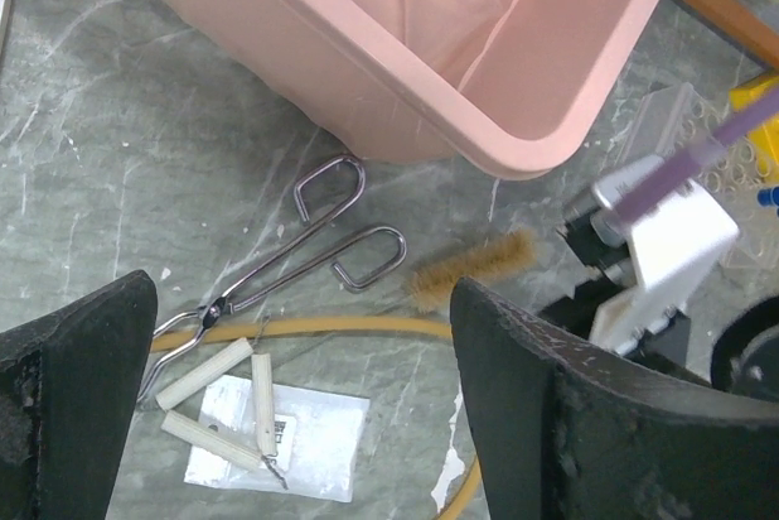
Q: Determine how far the end effector tips are from the tubing at (333, 326). Roughly is fine.
A: ~7 inches
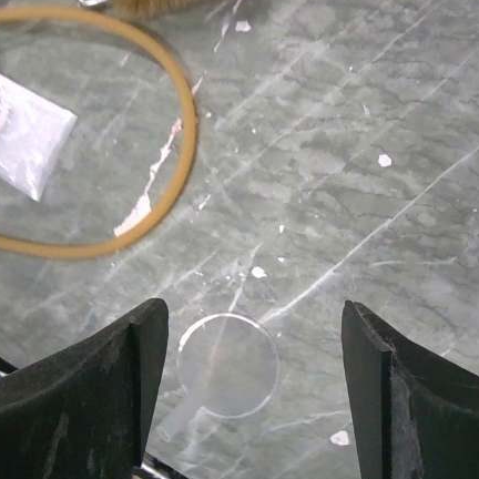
Q: Determine how far the end effector tips are from the small plastic bag at (4, 129). Roughly is fine.
A: ~10 inches
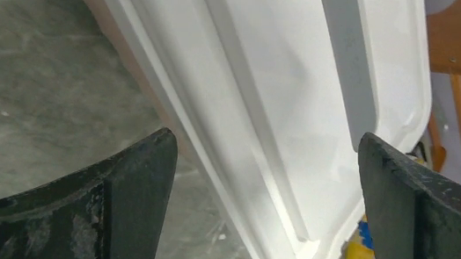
Q: Determine how far the end effector tips are from the lid at (262, 10). Roughly is fine.
A: ~2 inches
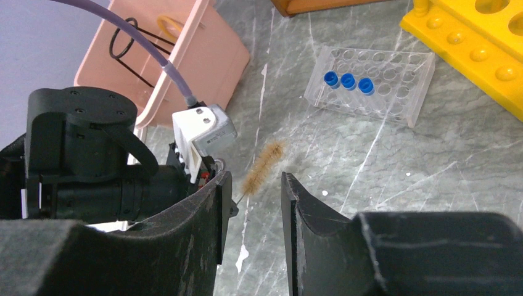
Q: Determine how far the end effector tips are from the bin at (203, 49). Roughly is fine.
A: ~11 inches
